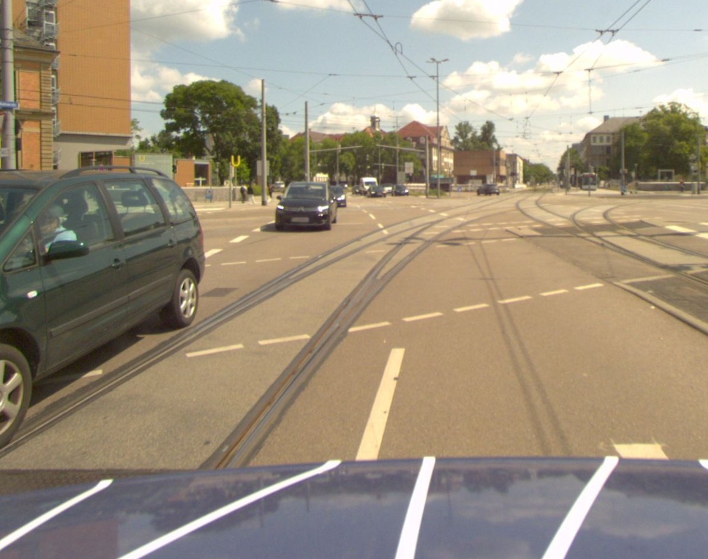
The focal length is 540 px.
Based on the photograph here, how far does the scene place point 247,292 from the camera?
29.7ft

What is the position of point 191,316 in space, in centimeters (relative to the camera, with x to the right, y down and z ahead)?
(-177, 37, 660)

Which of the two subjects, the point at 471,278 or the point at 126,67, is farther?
the point at 126,67

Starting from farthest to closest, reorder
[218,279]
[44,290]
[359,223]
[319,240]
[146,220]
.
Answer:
[359,223]
[319,240]
[218,279]
[146,220]
[44,290]

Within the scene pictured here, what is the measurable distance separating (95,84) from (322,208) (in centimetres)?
5941

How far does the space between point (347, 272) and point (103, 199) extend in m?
5.79

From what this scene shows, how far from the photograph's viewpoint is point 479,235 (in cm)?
1746

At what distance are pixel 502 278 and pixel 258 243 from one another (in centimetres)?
822

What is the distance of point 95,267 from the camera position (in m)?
4.71

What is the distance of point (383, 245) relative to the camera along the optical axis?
14.8 m

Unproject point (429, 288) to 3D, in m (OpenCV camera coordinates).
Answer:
(1.27, 0.14, 8.68)

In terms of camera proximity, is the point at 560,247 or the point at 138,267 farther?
the point at 560,247

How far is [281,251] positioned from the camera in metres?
14.1

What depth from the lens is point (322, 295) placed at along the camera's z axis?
8.50 meters

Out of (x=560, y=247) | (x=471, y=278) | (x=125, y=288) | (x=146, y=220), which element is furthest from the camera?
(x=560, y=247)

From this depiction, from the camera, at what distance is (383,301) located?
7.93m

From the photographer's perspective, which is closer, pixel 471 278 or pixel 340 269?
pixel 471 278

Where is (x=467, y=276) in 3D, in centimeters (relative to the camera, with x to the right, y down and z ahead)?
(213, -5, 982)

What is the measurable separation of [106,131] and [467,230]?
197ft

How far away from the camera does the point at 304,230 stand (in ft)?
59.2

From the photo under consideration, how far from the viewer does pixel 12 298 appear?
380 cm

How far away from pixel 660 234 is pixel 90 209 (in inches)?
649

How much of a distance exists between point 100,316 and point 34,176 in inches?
1600
